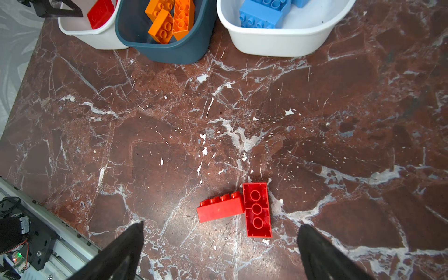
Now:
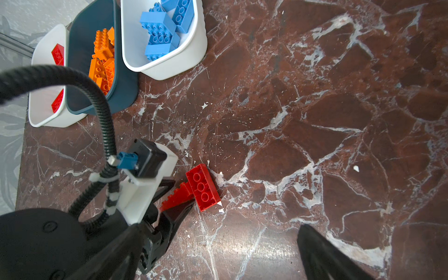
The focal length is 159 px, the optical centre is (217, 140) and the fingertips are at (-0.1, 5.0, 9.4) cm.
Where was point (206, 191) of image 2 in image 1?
[261, 217]
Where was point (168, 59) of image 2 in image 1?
[276, 36]
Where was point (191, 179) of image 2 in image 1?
[247, 194]
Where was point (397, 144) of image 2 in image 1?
out of view
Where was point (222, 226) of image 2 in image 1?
[261, 259]
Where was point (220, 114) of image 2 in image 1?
[306, 133]
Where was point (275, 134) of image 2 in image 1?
[371, 193]
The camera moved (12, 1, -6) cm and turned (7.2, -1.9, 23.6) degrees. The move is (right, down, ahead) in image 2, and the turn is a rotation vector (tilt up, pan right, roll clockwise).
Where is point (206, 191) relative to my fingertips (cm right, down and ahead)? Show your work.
In image 1: (261, 217)
Lens distortion: small
Corrected for the turn = (261, 217) rotated by (-7.2, 1.9, -23.6) degrees = (303, 216)
Disparity in x = 303 - 206 = 97 px
Pixels from centre = 303 - 217 = 86 px
Depth = (focal length * move right - pixels from centre * move ahead) / disparity = (159 * 12 - 86 * (-6)) / 97 = (1908 - (-516)) / 97 = 2424 / 97 = 25.0 cm
Right of the camera ≈ -1.7 cm
Down from the camera ≈ 7.5 cm
Offset = (right, down, depth) - fingertips = (-1.7, 7.5, 25.0) - (-0.1, 5.0, 9.4) = (-1.6, 2.5, 15.6) cm
Between the fingers? no
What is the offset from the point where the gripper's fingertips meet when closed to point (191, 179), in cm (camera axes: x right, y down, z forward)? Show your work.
In image 1: (247, 194)
Lens distortion: small
Corrected for the turn = (247, 194) rotated by (-7.2, 1.9, -23.6) degrees = (278, 198)
Disparity in x = 278 - 191 = 87 px
Pixels from centre = 278 - 217 = 61 px
Depth = (focal length * move right - pixels from centre * move ahead) / disparity = (159 * 12 - 61 * (-6)) / 87 = (1908 - (-366)) / 87 = 2274 / 87 = 26.1 cm
Right of the camera ≈ -4.4 cm
Down from the camera ≈ 6.0 cm
Offset = (right, down, depth) - fingertips = (-4.4, 6.0, 26.1) - (-0.1, 5.0, 9.4) = (-4.3, 1.0, 16.7) cm
Between the fingers? no
